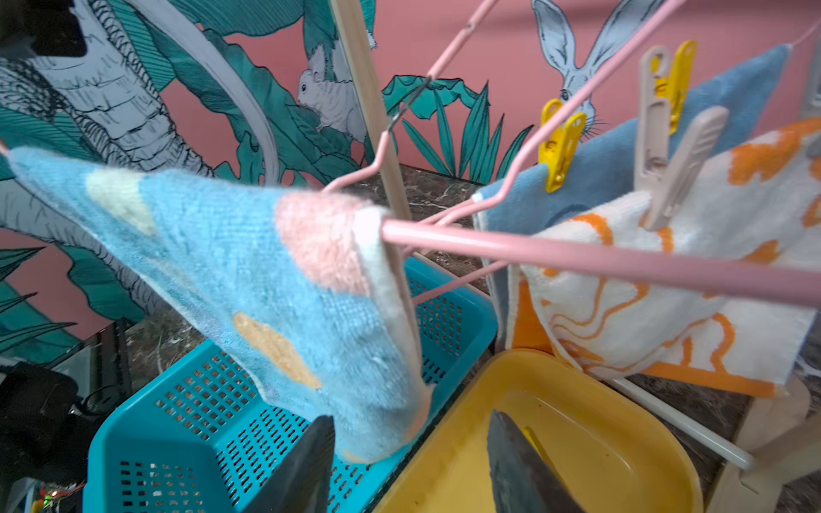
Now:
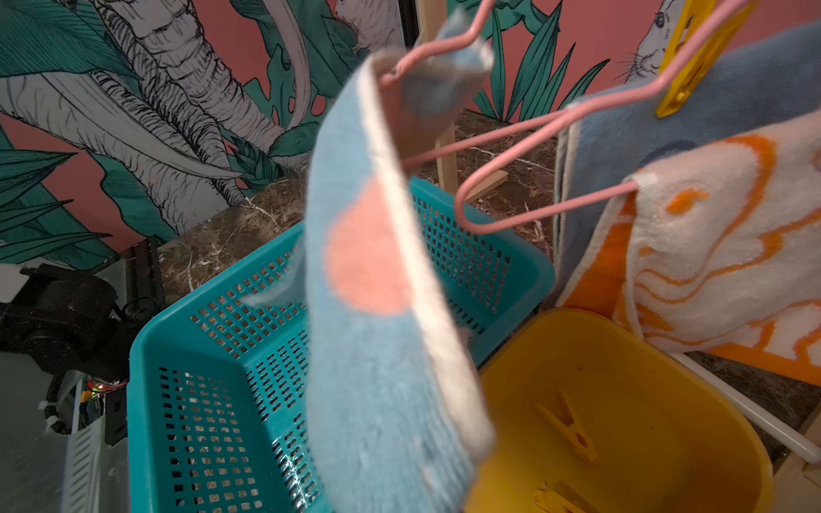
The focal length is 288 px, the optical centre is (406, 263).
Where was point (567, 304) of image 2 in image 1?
[515, 346]
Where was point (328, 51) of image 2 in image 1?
[293, 132]
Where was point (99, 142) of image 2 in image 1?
[68, 234]
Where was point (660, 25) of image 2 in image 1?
[565, 98]
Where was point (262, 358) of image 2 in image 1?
[233, 435]
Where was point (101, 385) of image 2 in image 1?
[56, 491]
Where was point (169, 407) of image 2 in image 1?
[130, 505]
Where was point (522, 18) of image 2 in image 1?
[459, 96]
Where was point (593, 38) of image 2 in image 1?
[517, 109]
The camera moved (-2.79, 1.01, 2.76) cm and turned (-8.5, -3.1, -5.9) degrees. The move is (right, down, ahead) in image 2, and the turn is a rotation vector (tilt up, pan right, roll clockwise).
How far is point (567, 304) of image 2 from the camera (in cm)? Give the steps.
Match in image 1: (515, 346)
Lens distortion: small
Corrected for the turn = (515, 346) rotated by (8.5, 3.1, 5.9) degrees = (522, 314)
Parallax in x = 522 − 567 = -45 px
Pixels from centre = 522 − 406 = 116 px
Depth = (focal length × move right − pixels from centre × move ahead) ÷ parallax = (288 × (-2.79) − 116 × 2.76) ÷ (-45) = (-803.52 − 320.16) ÷ (-45) = -1123.68 ÷ (-45) = 25.0 cm
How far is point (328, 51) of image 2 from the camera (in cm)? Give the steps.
Match in image 1: (293, 132)
Lens distortion: small, but non-square pixels can throw off triangulation
Depth by eye ≈ 62.5 cm
